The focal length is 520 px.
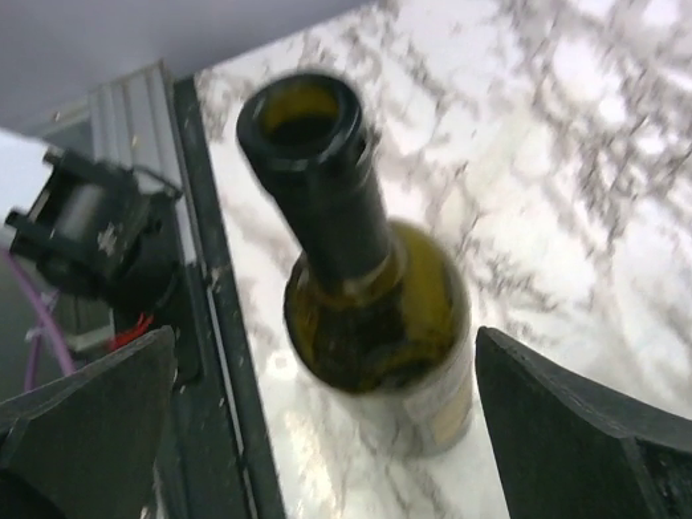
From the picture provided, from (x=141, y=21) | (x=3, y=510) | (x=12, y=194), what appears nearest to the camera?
(x=3, y=510)

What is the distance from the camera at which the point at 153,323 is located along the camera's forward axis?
438 millimetres

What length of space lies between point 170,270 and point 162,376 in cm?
32.4

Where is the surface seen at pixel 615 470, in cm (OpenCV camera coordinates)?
(3.8, 3.0, 7.2)

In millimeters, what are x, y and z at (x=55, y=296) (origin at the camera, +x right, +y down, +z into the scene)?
(-271, 35, 479)

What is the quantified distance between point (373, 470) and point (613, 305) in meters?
0.205

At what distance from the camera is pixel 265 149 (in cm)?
11.2

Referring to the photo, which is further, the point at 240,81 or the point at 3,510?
the point at 240,81

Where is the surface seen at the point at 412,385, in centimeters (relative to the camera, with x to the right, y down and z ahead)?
(2.4, 4.6, 18.8)

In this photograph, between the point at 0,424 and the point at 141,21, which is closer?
the point at 0,424

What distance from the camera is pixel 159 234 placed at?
464 mm

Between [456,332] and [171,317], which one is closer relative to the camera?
[456,332]

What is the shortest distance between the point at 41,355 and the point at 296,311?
36.8 centimetres

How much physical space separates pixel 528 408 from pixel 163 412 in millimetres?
94

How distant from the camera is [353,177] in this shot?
117 mm

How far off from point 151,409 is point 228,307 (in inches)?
12.45

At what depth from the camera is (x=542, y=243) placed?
401mm

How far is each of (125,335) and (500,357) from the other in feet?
1.265

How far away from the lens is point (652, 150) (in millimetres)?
417

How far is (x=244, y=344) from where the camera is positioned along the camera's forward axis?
16.57 inches

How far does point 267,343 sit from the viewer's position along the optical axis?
413 millimetres

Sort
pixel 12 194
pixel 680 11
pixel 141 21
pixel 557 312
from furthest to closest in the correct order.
pixel 141 21 > pixel 680 11 > pixel 557 312 > pixel 12 194

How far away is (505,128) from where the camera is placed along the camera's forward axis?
459 millimetres
